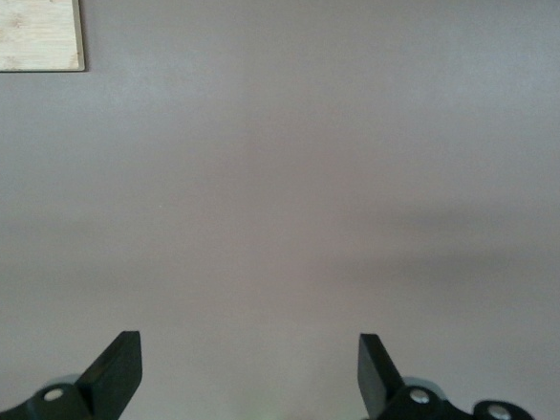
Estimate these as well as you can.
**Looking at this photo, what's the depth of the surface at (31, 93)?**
54.8 centimeters

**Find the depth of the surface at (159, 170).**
57.0 centimeters

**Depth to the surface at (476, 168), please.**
55.9 centimeters

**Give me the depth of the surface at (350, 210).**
57.7 centimeters

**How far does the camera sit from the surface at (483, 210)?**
57.3 centimeters

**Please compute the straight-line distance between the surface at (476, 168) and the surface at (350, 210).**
20.0 centimeters

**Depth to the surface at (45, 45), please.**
51.8 centimeters

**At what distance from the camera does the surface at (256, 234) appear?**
58.9 centimeters

